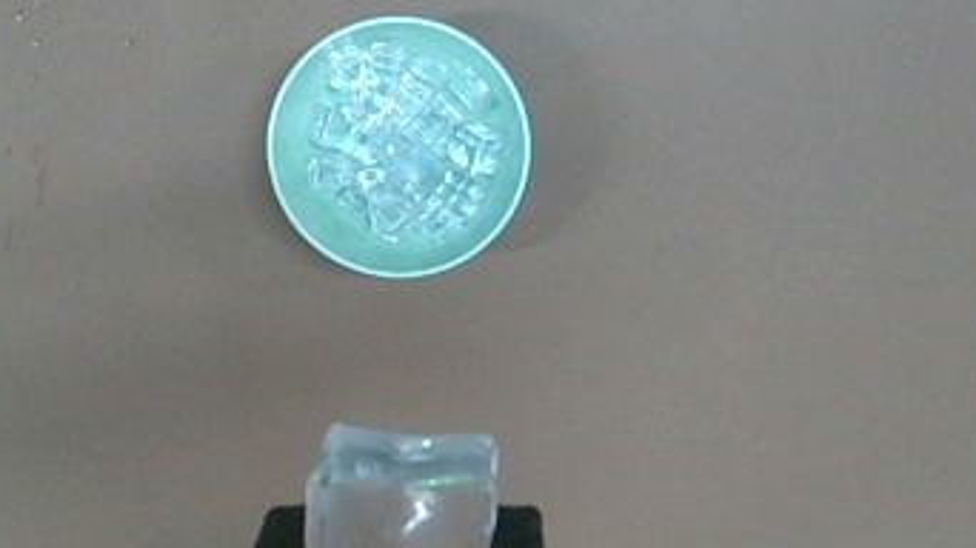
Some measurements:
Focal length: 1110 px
[request] What does the bowl measure across? Answer in mm.
[reply] roughly 139 millimeters
